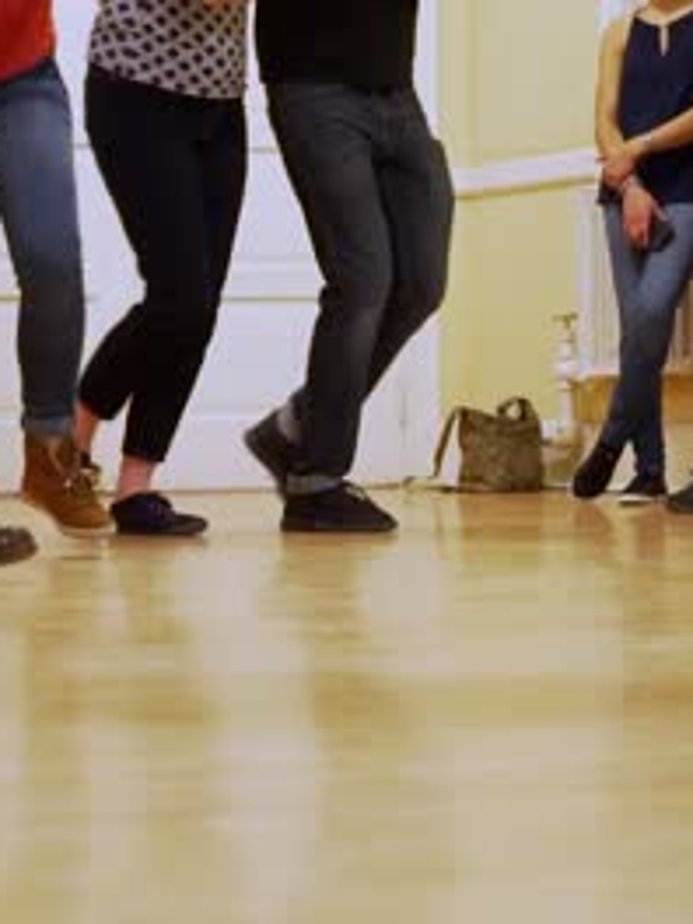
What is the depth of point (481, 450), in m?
6.41
